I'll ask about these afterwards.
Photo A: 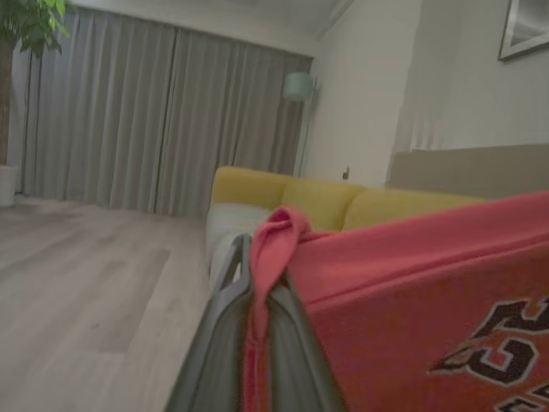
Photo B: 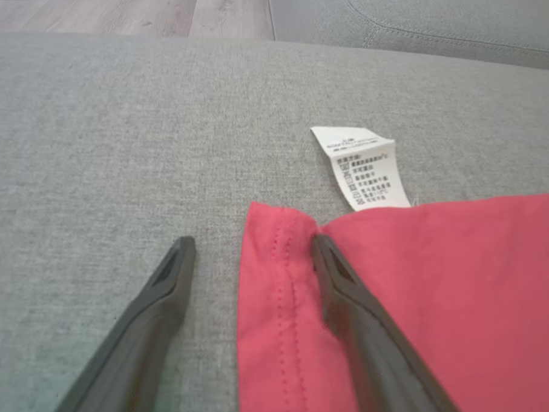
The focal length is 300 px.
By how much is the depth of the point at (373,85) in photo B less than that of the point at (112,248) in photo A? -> 1.67 metres.
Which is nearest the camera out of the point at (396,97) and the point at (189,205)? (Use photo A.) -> The point at (396,97).
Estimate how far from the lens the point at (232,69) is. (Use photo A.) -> About 3.28 metres.
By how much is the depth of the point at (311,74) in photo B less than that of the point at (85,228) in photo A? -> 1.96 metres.
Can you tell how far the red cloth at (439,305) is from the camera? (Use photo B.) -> About 0.10 metres.
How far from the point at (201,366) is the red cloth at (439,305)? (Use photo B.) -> About 0.08 metres.
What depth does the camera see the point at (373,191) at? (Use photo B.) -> About 0.12 metres.
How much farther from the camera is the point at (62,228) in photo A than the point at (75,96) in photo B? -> 1.89 metres.
